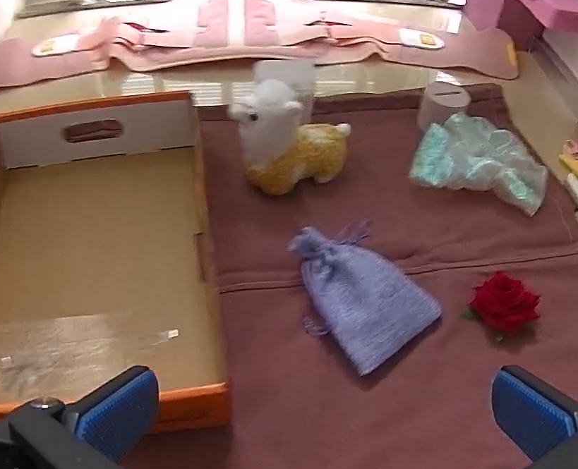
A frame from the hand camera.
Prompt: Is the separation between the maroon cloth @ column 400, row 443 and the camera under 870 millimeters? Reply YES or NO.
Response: YES

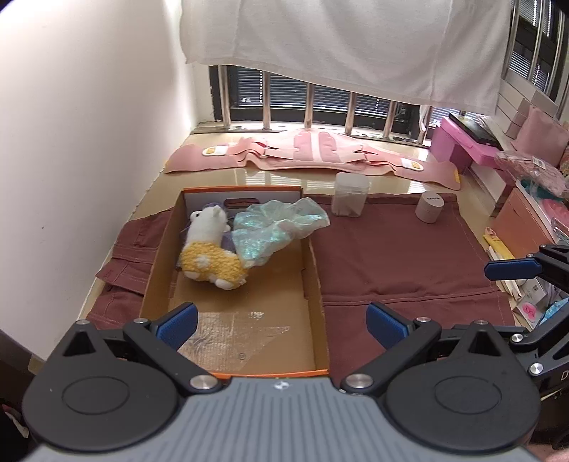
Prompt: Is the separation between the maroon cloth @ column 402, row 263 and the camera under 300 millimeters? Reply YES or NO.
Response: NO

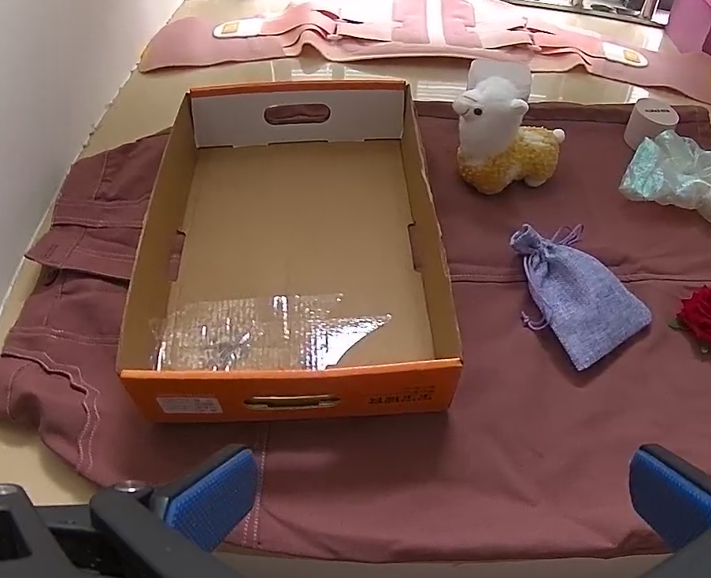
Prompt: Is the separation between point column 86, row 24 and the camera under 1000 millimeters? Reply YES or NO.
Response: YES

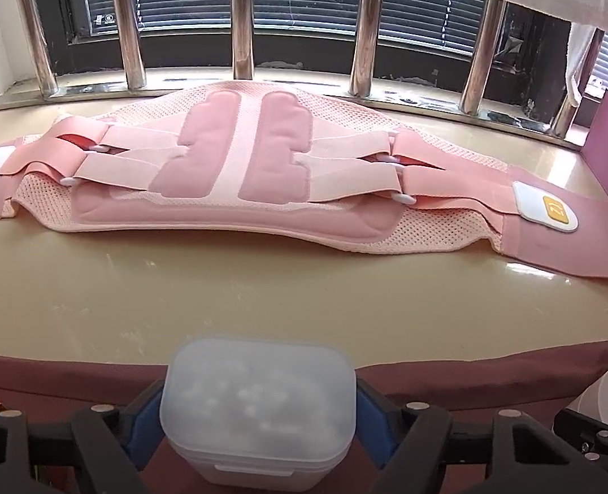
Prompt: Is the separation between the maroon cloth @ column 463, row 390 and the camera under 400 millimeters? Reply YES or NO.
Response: YES

